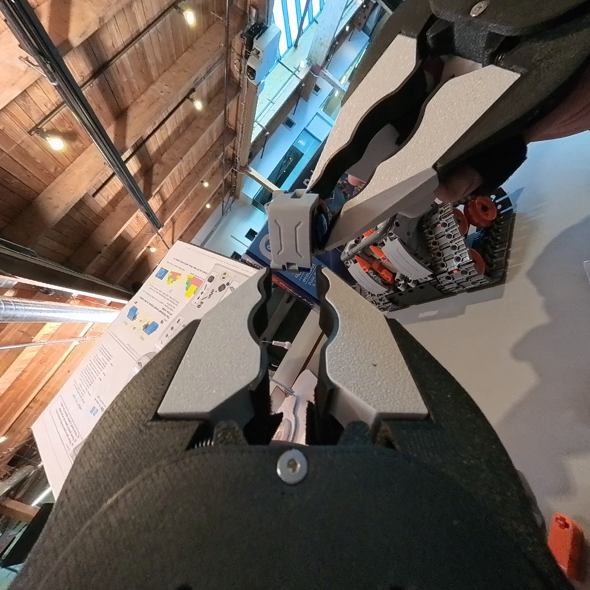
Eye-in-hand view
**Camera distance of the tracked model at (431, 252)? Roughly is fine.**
The tracked model at (431, 252) sits about 0.26 m away.

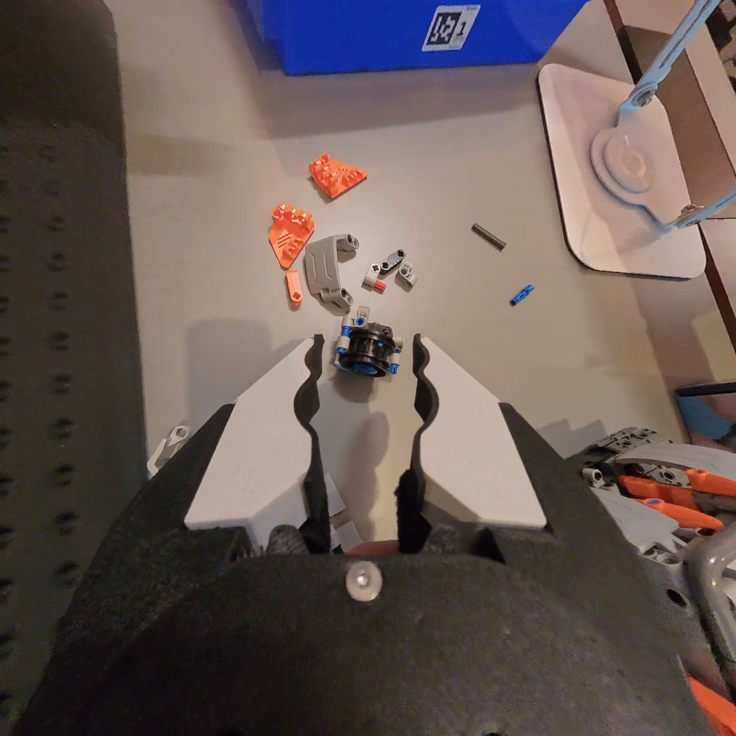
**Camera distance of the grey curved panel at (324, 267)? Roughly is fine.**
The grey curved panel at (324, 267) sits about 0.20 m away.

